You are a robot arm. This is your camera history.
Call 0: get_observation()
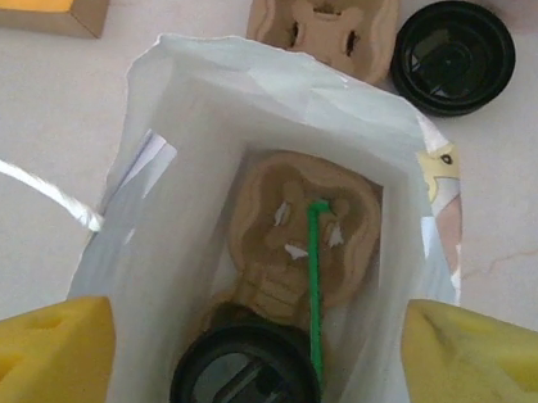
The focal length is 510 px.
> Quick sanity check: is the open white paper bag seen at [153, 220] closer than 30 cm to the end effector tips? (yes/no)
Yes
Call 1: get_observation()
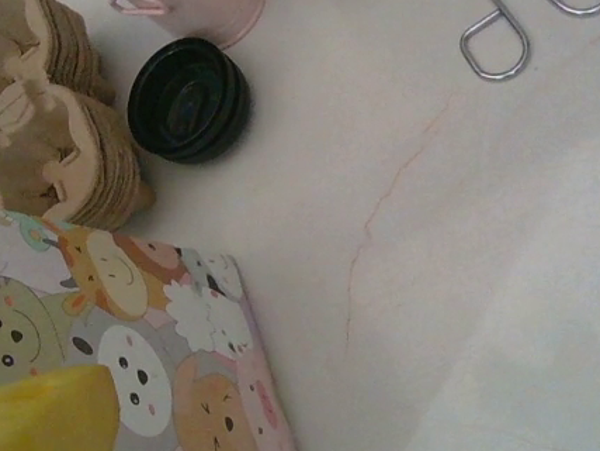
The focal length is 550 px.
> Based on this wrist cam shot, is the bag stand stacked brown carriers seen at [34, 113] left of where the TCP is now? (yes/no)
Yes
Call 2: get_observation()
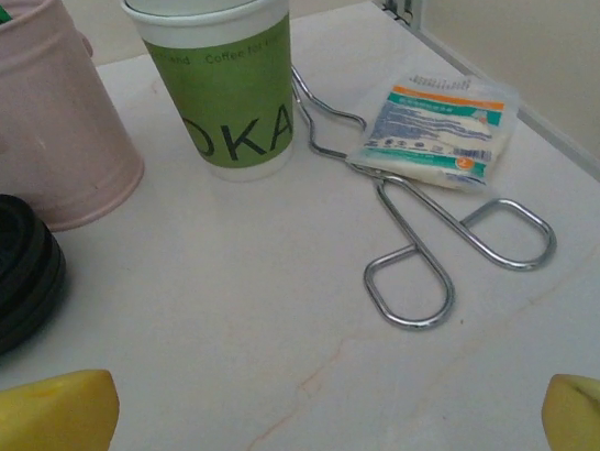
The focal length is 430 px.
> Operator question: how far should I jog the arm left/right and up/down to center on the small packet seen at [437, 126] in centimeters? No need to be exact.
Move the gripper 7 cm to the right and 1 cm up.
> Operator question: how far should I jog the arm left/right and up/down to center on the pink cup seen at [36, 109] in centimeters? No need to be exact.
15 cm to the left and 3 cm up, then it's aligned.
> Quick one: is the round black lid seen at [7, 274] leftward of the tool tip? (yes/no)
Yes
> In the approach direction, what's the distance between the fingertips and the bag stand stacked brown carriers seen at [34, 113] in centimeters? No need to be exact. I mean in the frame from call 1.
Estimated 31 cm.
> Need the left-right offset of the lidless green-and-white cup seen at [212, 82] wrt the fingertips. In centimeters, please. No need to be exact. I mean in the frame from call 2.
Best guess: 6 cm to the left.
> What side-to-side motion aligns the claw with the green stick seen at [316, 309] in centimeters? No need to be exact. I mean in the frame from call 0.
4 cm to the right to line up with the green stick seen at [316, 309].
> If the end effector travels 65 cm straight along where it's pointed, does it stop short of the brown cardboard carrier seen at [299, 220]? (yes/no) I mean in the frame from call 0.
No
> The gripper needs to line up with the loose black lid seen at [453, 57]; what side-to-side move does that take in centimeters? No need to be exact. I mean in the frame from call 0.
Should be 16 cm to the right.
